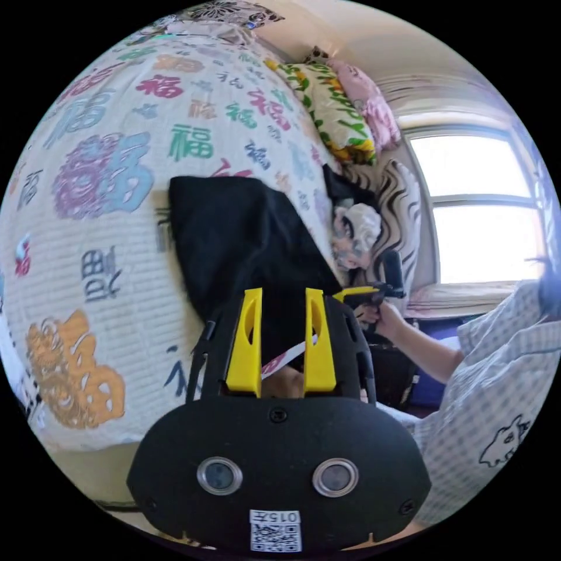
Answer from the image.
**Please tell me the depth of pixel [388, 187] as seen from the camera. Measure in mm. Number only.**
780

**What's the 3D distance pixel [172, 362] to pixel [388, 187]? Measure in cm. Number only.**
125.3

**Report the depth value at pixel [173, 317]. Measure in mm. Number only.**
244

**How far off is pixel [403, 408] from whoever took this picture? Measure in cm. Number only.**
65.1

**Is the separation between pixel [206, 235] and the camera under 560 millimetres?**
Yep

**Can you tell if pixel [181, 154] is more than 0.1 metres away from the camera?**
Yep

